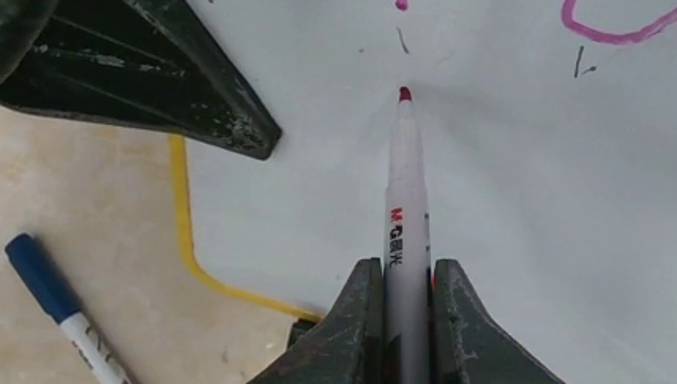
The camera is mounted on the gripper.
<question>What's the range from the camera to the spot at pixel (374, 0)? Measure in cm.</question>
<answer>17.3 cm</answer>
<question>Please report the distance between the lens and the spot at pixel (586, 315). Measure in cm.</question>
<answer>23.6 cm</answer>
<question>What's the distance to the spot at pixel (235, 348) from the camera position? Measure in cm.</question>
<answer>31.2 cm</answer>
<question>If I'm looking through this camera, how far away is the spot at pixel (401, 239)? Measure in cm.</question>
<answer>14.6 cm</answer>
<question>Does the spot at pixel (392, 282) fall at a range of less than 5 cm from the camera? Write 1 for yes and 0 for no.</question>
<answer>0</answer>
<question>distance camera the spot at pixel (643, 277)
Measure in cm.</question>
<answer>21.2 cm</answer>
